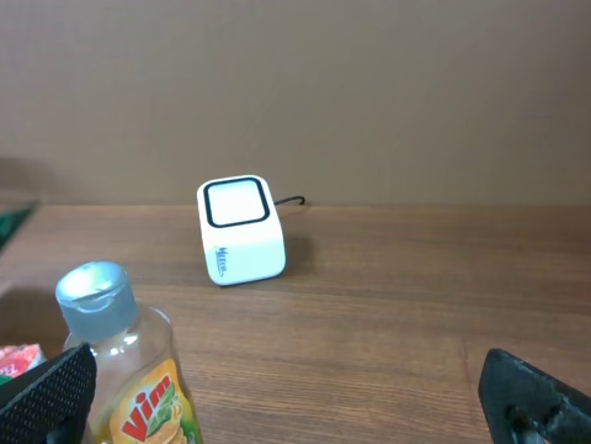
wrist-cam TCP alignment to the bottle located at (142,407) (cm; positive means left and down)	[7.0, 8.9]
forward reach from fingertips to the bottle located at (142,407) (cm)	6.3
